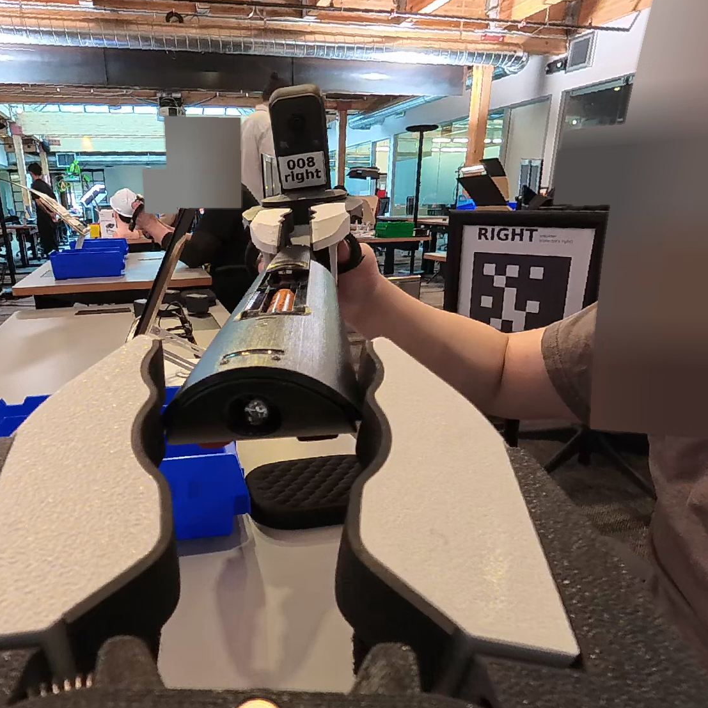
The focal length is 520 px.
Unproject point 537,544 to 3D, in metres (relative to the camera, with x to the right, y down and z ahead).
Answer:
(0.025, 0.028, 0.079)

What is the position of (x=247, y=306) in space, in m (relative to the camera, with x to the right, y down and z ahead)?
(-0.034, -0.014, 0.158)

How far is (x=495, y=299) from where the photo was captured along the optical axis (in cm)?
95.3

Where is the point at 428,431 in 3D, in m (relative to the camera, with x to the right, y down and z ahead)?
(0.013, 0.015, 0.099)

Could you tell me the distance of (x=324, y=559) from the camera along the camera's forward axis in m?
0.502

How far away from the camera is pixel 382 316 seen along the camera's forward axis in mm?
507

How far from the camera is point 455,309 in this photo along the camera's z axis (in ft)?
3.261

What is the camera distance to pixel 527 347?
1.874 feet

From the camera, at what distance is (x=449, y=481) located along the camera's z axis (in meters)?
0.088

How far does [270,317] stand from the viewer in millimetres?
136

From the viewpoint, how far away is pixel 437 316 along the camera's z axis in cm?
54.4

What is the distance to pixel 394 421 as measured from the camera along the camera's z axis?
3.94 inches
